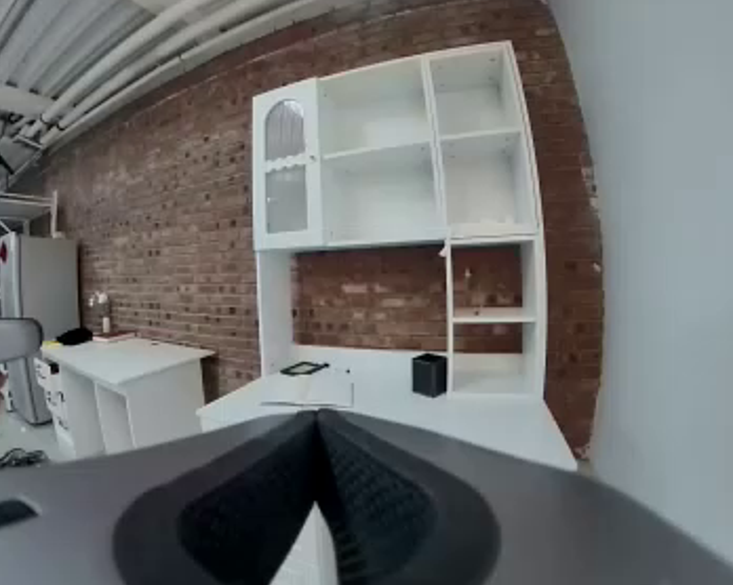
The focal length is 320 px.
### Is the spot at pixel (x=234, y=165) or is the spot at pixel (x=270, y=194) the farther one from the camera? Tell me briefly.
Farther: the spot at pixel (x=234, y=165)

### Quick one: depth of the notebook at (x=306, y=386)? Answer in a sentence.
It's roughly 1.1 m from the lens.

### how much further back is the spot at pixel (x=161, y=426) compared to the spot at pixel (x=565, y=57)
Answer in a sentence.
The spot at pixel (x=161, y=426) sits 0.3 m further back.

